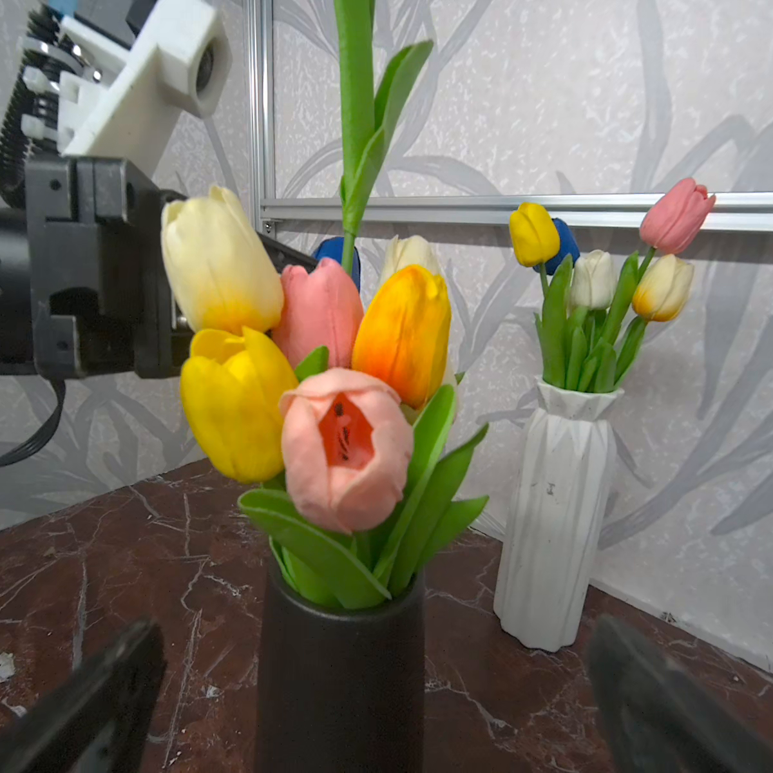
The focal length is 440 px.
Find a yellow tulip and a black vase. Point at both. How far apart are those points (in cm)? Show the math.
Yellow tulip: pixel (238, 377), depth ≈ 11.7 cm
Black vase: pixel (341, 664), depth ≈ 17.1 cm
Gap in the image plane ≈ 10.7 cm
Depth gap = 17.1 − 11.7 = 5.4 cm
Distance = √(gap in the image plane² + depth gap²) = √(10.7² + 5.4²) = 12.0 cm
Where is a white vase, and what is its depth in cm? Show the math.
Location: (556, 513)
Edges: (527, 646), (583, 393)
Apparent size = √((583 − 527)² + (646 − 393)²) = 259 px
True size ≈ 24.0 cm
Distance = focal length × true size / apparent size = 440 × 24.0 / 259 = 40.8 cm
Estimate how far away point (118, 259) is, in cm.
14.5
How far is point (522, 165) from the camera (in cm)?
51.5
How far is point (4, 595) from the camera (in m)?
0.447
